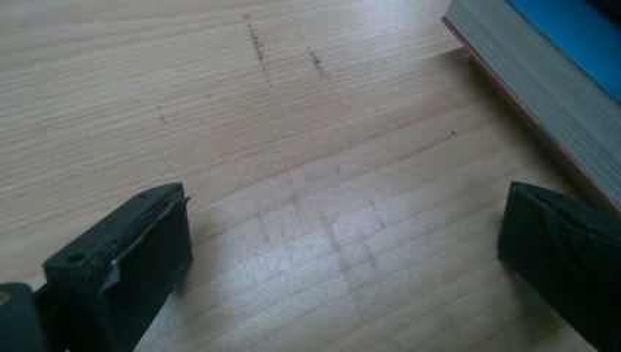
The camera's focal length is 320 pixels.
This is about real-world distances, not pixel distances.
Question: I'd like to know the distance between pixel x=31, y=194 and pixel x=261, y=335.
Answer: 9.0cm

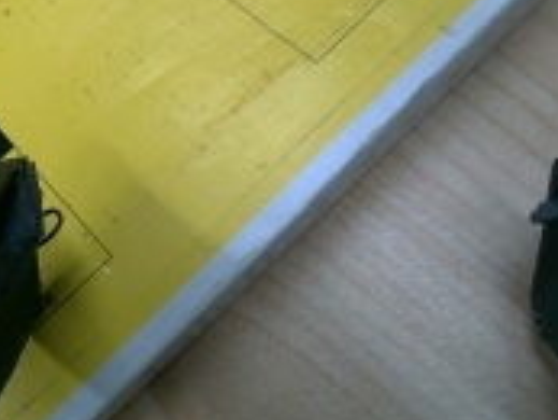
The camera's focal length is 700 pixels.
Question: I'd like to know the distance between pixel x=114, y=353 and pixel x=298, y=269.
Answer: 3.4cm

